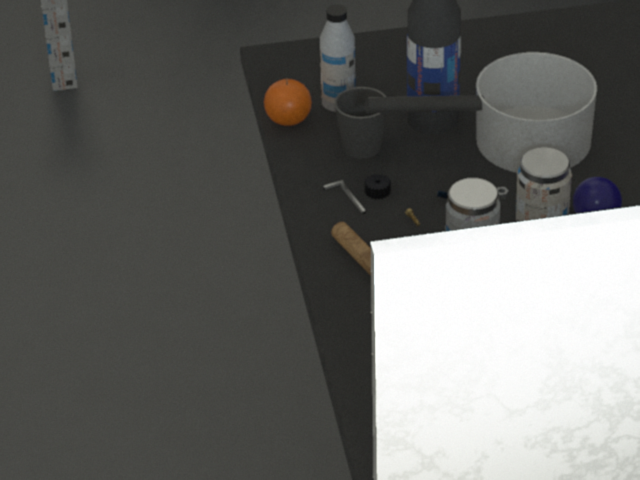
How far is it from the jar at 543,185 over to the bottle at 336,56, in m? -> 0.41
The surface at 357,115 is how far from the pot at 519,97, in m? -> 0.25
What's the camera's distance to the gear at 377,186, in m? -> 2.83
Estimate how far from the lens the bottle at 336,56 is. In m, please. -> 2.94
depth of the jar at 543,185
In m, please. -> 2.71
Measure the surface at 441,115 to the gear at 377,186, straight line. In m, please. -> 0.18
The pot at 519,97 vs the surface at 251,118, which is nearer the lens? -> pot at 519,97
